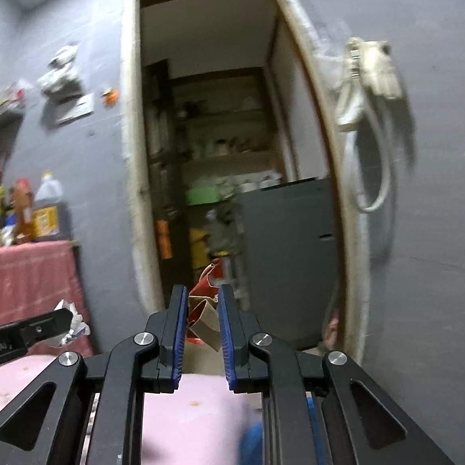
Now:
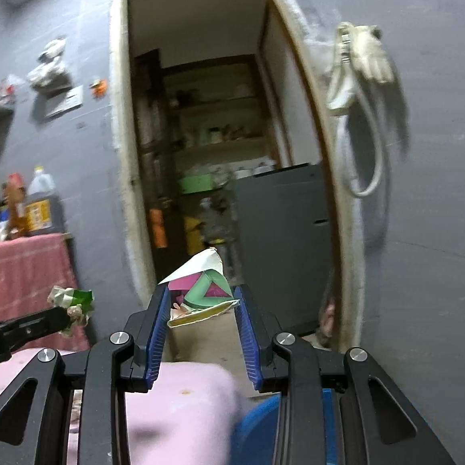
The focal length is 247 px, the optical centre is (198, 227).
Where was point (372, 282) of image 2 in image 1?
[377, 296]
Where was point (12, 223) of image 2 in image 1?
[19, 228]
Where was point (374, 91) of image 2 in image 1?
[383, 107]
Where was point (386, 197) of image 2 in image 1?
[392, 212]
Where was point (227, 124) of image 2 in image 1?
[234, 136]
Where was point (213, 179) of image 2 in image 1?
[219, 192]
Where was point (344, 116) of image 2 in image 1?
[353, 131]
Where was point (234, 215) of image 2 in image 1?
[239, 228]
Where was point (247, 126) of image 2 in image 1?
[254, 139]
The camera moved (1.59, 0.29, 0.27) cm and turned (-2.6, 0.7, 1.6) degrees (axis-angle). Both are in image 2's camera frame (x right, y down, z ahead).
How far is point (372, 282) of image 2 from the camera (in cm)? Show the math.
In image 1: (377, 296)
Lens distortion: too large to triangulate
Estimated depth: about 68.8 cm
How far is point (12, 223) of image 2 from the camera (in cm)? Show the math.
In image 1: (19, 228)
Lens distortion: too large to triangulate
Estimated depth: about 65.4 cm
